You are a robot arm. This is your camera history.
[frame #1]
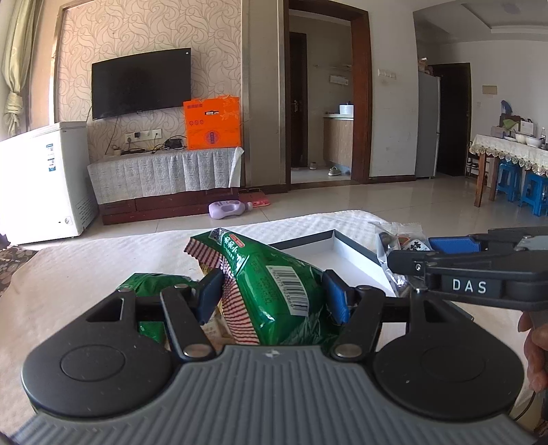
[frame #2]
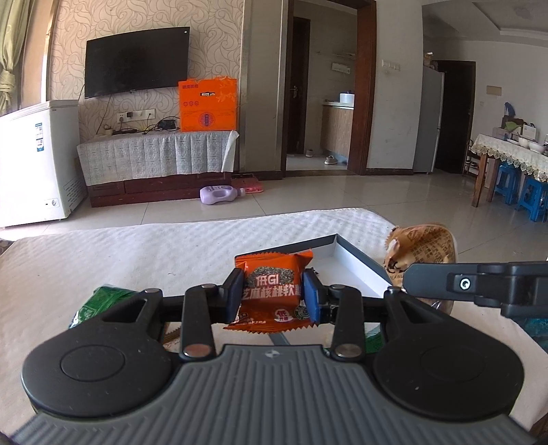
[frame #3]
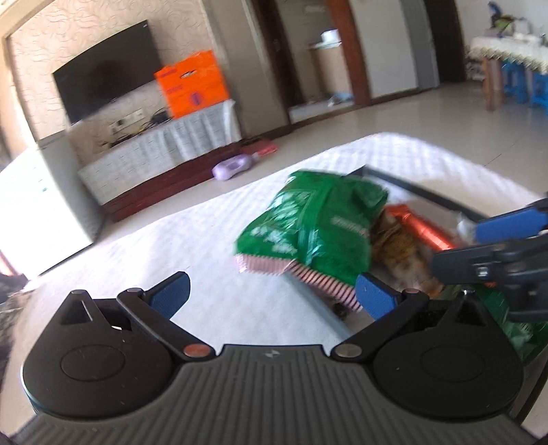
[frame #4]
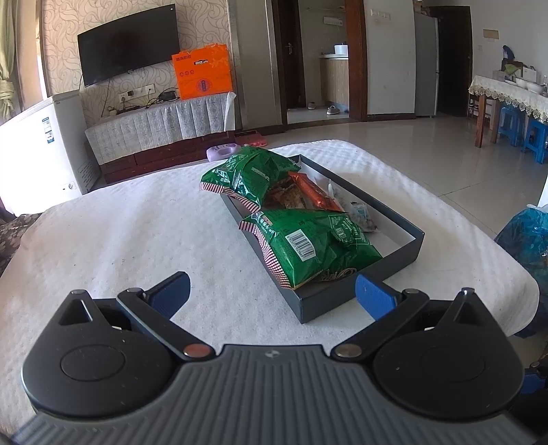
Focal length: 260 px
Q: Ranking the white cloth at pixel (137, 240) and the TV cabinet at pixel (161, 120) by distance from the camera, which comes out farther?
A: My answer is the TV cabinet.
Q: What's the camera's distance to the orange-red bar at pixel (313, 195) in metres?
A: Depth: 0.31 meters.
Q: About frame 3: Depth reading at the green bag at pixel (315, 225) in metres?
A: Roughly 0.17 meters from the viewpoint.
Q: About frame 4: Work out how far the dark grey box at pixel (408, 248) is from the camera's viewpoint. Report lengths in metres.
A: Close to 0.25 meters.
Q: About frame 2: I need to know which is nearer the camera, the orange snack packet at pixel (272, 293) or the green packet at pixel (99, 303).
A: It looks like the orange snack packet is nearer.
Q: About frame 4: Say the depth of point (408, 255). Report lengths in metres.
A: 0.26 meters or so.
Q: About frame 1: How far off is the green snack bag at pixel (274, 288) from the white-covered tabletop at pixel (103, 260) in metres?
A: approx 0.48 meters
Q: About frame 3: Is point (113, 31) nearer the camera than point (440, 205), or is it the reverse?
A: The closer one is point (440, 205).
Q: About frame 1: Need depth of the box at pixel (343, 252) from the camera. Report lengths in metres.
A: Roughly 0.45 meters from the viewpoint.
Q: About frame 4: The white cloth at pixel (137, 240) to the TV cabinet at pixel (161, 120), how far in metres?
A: Roughly 1.62 meters in a straight line.
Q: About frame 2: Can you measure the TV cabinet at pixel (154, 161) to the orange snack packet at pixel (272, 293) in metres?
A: Estimated: 1.82 meters.
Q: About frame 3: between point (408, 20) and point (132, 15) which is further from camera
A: point (408, 20)
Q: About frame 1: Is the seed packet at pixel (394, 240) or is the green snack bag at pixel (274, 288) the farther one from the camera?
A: The seed packet.
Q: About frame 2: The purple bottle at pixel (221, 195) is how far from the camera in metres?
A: I'd estimate 1.81 meters.
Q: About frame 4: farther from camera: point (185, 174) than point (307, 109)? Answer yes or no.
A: No.
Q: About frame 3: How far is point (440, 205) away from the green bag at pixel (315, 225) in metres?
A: Best guess: 0.16 meters.
